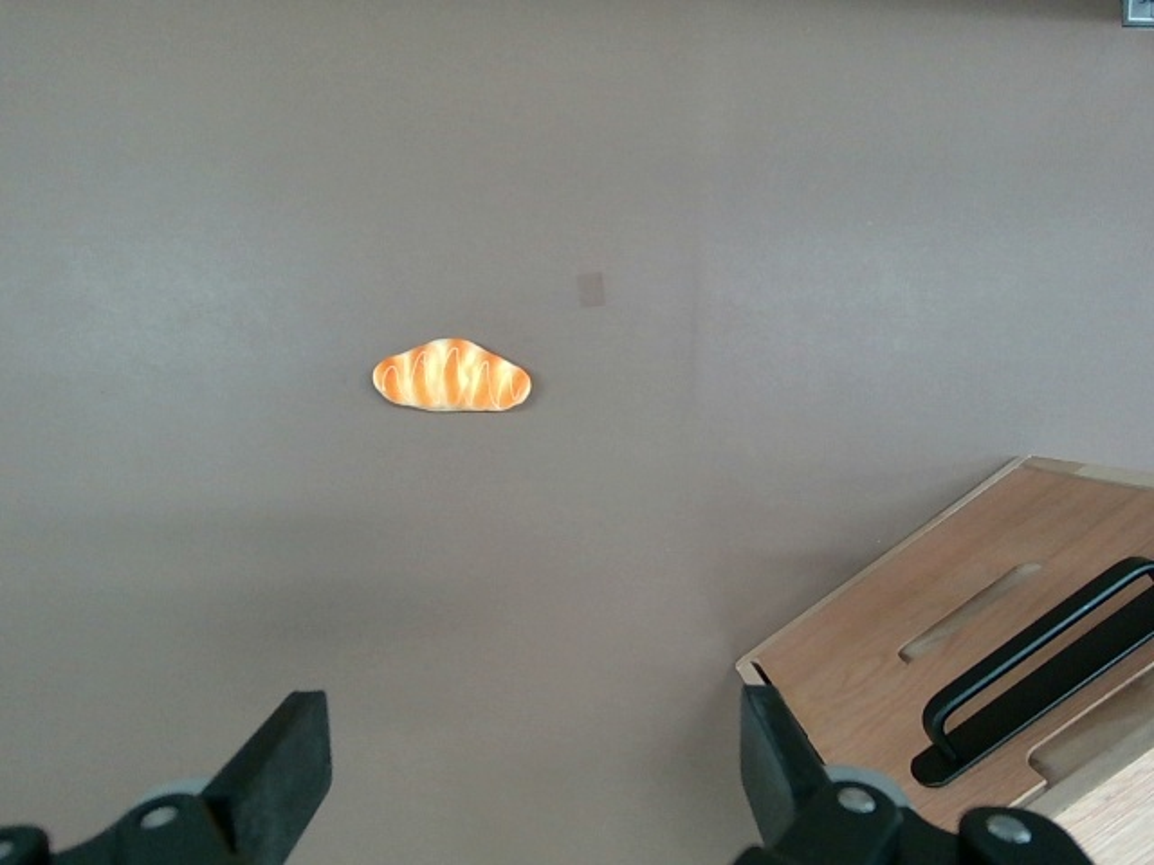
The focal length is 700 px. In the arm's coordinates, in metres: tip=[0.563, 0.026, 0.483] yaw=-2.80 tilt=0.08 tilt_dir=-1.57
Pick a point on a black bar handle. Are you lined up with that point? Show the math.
Black bar handle: at (951, 752)
Spot straight below the gripper: (552, 453)
Gap right in the image ≈ 0.224 m
Gap up in the image ≈ -0.146 m
Image right, in the arm's axes = (cos(yaw), sin(yaw)) = (cos(-2.80), sin(-2.80)) = (-0.942, -0.335)
Image up, in the arm's axes = (-sin(yaw), cos(yaw)) = (0.335, -0.942)
Move = gap right × image right + gap up × image up = 0.224 × (-0.942, -0.335) + (-0.146) × (0.335, -0.942) = (-0.260, 0.062) m
Goal = tip + move = (0.563, 0.026) + (-0.260, 0.062) = (0.303, 0.088) m
Length of the move = √((-0.260)² + 0.062²) = 0.267 m
Lined up (within 0.02 m)? 0.267 ≥ 0.02, so no
